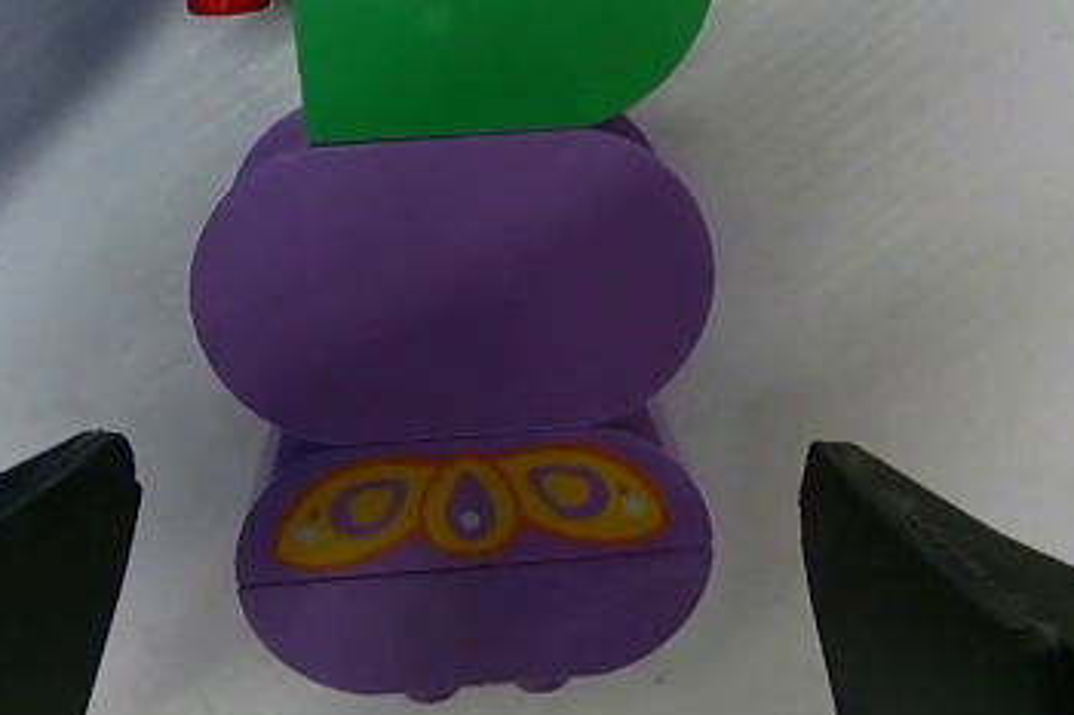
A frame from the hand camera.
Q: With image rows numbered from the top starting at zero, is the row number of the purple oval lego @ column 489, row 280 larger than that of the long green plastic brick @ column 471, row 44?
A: Yes.
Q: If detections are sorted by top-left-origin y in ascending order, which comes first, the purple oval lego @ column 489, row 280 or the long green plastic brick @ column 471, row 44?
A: The long green plastic brick.
